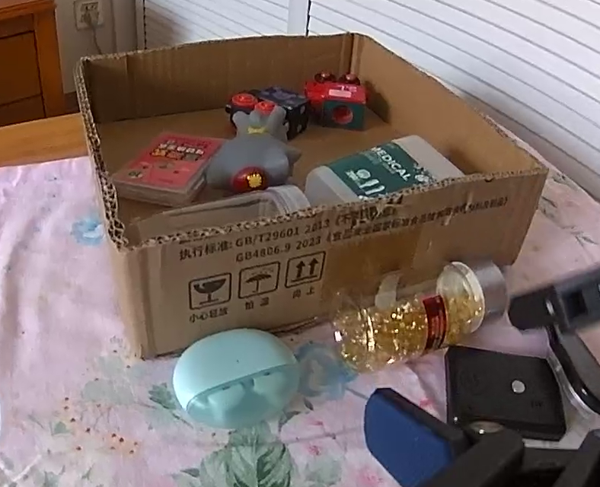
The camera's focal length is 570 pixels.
**Tell me which of the mint earbud case located at 238,376 and the grey toy located at 257,155 sits nearer to the lens.
a. the mint earbud case b. the grey toy**
a

**Can you measure the red card pack located at 166,167 to point 292,453?
a. 3.6 in b. 1.9 in c. 1.0 in d. 7.1 in**
d

**So how far is the cardboard box located at 311,250 from the mint earbud case located at 238,376?
a. 2.4 in b. 1.1 in c. 0.7 in d. 1.6 in**
a

**Give the depth of the cardboard box located at 311,250 relative to the camera.
a. 2.5 in b. 9.3 in c. 6.0 in d. 3.9 in**
b

